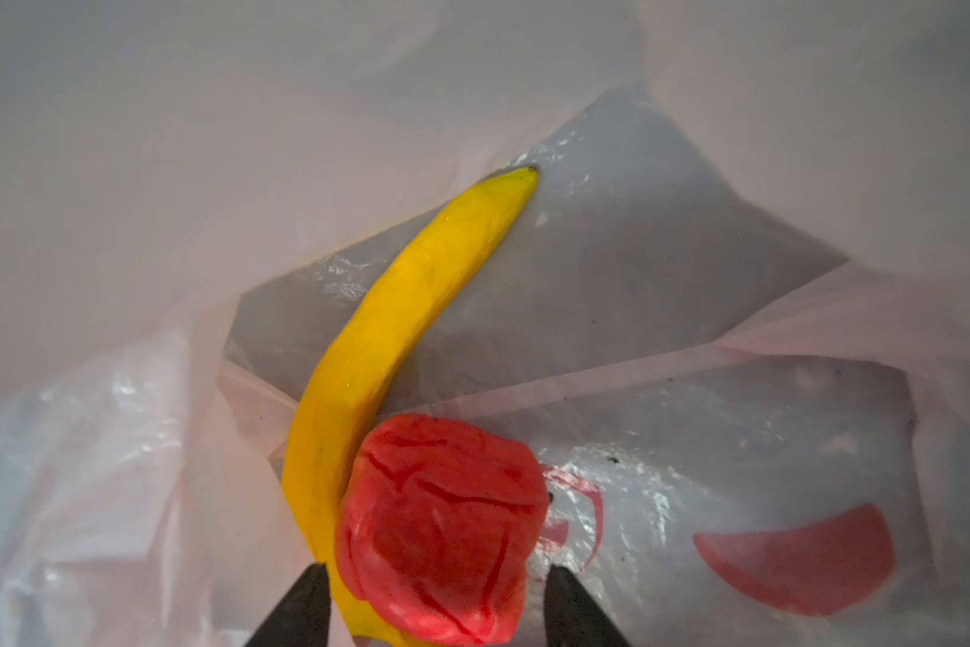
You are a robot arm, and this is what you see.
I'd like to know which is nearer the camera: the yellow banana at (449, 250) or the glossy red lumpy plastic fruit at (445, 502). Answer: the glossy red lumpy plastic fruit
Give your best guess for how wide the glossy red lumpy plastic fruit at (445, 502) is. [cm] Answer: 5.8 cm
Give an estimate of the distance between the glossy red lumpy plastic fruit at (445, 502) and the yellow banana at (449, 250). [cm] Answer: 9.0 cm
